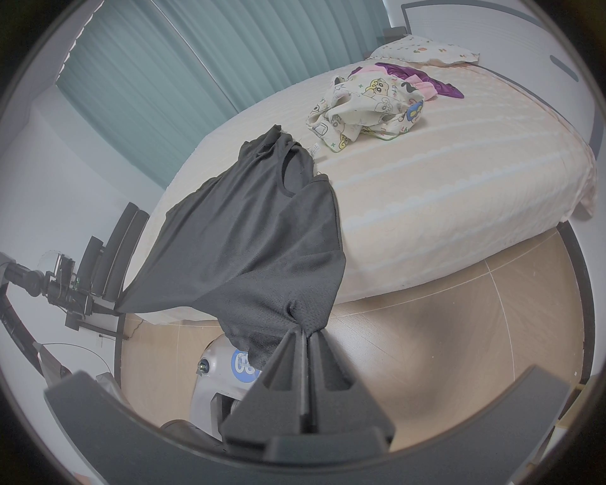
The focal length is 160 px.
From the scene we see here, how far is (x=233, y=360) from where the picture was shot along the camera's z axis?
1.138 ft

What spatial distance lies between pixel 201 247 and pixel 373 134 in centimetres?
40.5

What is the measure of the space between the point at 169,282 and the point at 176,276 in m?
0.024

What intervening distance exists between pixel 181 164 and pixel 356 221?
8.052 feet

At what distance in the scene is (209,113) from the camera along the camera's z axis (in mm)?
1263

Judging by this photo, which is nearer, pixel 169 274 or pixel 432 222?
pixel 432 222

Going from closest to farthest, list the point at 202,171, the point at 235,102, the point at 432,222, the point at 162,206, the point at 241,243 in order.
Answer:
the point at 432,222 < the point at 241,243 < the point at 202,171 < the point at 162,206 < the point at 235,102

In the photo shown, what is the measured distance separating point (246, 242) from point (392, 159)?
0.885ft

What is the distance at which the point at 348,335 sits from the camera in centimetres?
49.1

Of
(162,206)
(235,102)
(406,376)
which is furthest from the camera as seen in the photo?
(235,102)

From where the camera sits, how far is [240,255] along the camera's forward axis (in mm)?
232

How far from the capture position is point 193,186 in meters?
0.553

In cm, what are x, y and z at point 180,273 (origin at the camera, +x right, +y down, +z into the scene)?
(-24.4, 6.1, 27.6)

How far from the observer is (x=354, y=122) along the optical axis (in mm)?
245

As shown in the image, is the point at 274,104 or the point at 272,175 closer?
the point at 272,175

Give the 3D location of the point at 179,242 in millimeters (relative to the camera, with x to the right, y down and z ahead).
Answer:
(-303, -1, 342)

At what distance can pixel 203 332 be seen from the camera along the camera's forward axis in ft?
2.452

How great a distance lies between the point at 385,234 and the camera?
0.196 metres

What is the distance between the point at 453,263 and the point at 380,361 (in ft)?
1.279

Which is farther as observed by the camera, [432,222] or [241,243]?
[241,243]

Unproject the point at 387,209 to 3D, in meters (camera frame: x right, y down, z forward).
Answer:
(0.110, -0.043, 0.197)

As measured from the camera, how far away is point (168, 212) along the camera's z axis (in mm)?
475

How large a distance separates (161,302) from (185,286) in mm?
93
